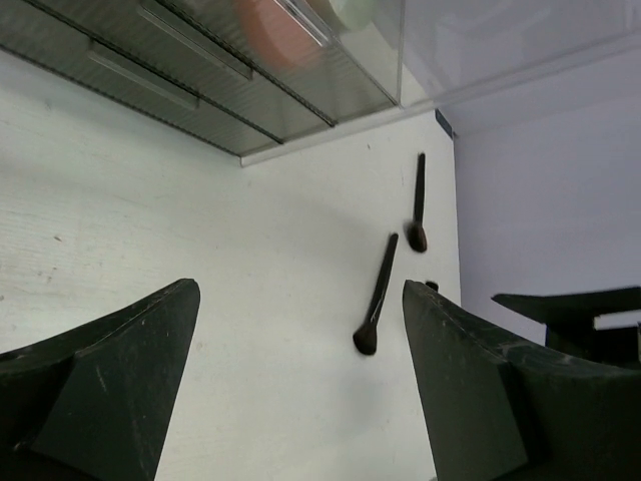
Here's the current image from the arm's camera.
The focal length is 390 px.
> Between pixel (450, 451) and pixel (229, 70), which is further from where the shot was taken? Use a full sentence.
Looking at pixel (229, 70) and pixel (450, 451), the one further back is pixel (229, 70).
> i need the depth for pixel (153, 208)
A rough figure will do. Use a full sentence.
Pixel (153, 208) appears at a camera distance of 287 millimeters.
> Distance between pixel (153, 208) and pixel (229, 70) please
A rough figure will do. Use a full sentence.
A string stretched from pixel (153, 208) to pixel (229, 70) would measure 118 millimeters.
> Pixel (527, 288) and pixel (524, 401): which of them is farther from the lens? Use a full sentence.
Of the two, pixel (527, 288) and pixel (524, 401), the farther is pixel (527, 288).
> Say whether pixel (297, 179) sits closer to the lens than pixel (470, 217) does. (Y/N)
Y
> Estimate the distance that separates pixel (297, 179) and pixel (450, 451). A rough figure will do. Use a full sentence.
As the crow flies, pixel (297, 179) to pixel (450, 451) is 354 millimeters.
